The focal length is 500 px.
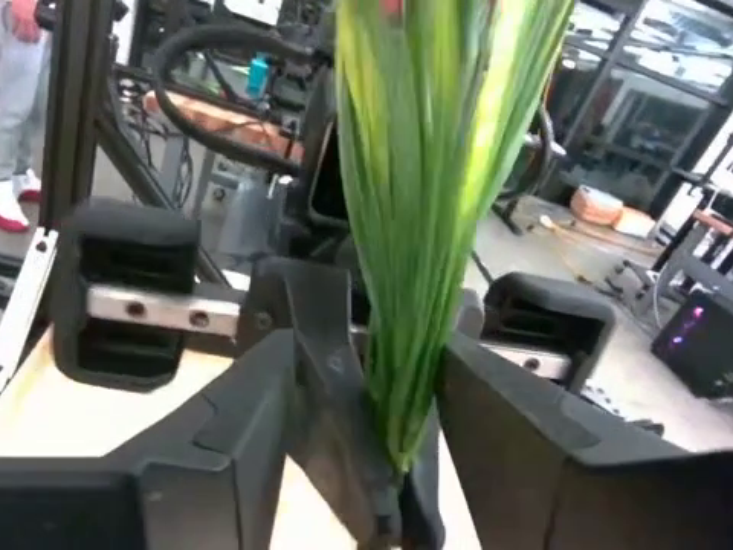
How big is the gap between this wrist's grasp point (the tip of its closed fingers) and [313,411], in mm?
26

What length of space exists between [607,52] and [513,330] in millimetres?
5744

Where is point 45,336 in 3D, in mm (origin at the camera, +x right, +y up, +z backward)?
(-321, -62, -473)

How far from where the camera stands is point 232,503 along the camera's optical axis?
0.199ft

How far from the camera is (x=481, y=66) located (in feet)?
0.29

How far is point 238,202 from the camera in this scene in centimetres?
258.6

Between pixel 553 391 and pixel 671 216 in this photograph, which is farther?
pixel 671 216

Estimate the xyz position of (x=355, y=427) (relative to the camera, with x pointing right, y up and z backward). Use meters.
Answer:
(-0.003, -0.034, -0.112)

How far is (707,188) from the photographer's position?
3.76 m

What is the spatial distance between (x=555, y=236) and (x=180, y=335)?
5091 millimetres

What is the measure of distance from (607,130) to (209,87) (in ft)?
15.82

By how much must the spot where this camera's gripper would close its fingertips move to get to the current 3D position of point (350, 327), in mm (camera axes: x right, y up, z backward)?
(-7, 4, -27)

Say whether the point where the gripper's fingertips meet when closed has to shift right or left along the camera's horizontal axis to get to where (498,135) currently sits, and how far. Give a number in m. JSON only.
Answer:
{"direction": "right", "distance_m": 0.022}

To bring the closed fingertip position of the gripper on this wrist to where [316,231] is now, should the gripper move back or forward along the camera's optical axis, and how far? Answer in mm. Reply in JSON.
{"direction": "forward", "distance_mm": 70}

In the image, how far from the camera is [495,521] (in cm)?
7.9

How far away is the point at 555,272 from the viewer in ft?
12.89

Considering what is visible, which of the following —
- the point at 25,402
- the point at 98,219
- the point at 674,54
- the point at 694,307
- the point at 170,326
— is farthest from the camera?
the point at 674,54

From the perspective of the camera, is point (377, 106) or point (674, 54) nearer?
point (377, 106)

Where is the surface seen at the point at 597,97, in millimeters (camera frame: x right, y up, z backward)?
(2307, 1783, -5160)

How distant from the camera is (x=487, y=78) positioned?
3.52 inches

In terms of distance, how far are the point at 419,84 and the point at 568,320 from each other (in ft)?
0.43

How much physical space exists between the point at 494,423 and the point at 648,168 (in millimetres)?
6165

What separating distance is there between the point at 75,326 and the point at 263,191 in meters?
2.71

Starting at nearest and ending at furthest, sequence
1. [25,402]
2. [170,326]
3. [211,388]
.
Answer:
[211,388] < [170,326] < [25,402]

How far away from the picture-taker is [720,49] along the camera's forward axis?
487.3 cm

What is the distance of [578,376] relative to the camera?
7.40 inches

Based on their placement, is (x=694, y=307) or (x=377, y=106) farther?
(x=694, y=307)
